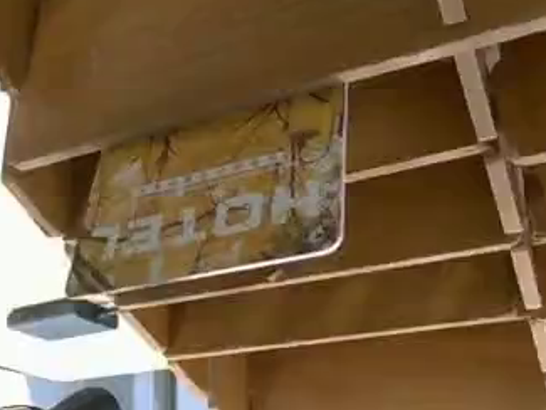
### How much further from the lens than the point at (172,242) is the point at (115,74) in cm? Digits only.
3.1

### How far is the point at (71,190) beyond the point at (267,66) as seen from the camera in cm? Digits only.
3.9

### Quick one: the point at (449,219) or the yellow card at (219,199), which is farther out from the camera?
point at (449,219)

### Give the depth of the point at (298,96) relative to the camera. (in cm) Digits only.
14.0

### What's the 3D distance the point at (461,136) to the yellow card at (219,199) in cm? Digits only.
5.0

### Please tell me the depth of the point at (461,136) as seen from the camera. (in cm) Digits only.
14.7

